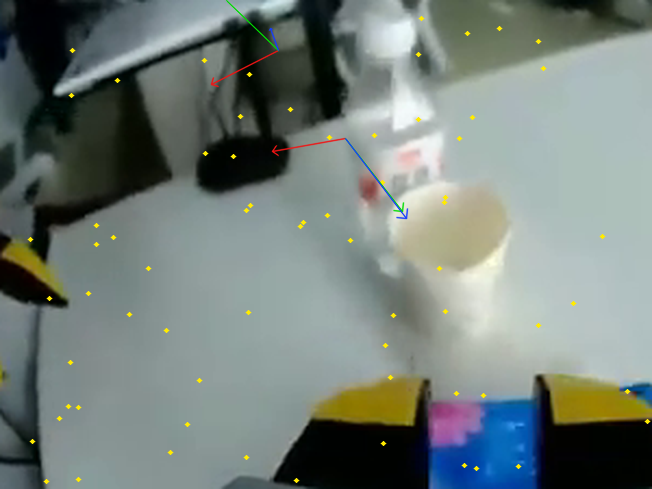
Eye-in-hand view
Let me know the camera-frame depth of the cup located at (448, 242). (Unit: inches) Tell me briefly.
Depth: 9.7 in.
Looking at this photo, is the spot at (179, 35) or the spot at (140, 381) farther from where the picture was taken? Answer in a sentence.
The spot at (179, 35) is more distant.
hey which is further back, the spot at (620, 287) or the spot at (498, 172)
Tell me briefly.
Farther: the spot at (498, 172)
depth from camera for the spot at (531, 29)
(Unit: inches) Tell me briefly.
Maybe 102.8 in.
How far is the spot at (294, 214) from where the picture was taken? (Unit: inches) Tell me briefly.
Looks like 15.5 in.
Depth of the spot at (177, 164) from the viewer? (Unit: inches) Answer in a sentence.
It's 74.2 in away.
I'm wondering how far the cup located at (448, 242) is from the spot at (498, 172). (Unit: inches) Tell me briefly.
6.6 in or so.
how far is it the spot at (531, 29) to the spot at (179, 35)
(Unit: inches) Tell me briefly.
approx 115.9 in
